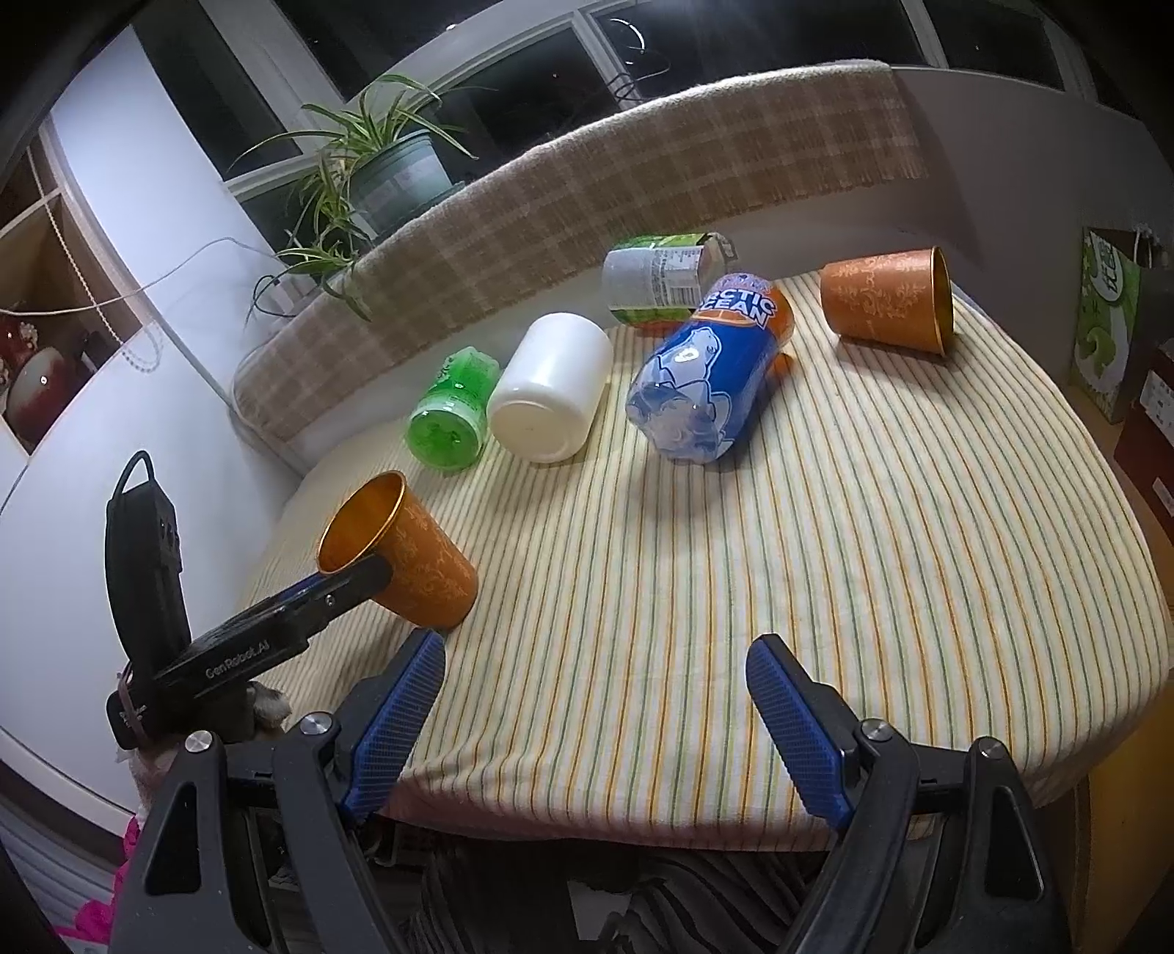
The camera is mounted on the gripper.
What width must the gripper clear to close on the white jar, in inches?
Roughly 2.7 in.
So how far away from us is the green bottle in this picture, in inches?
Roughly 14.0 in.
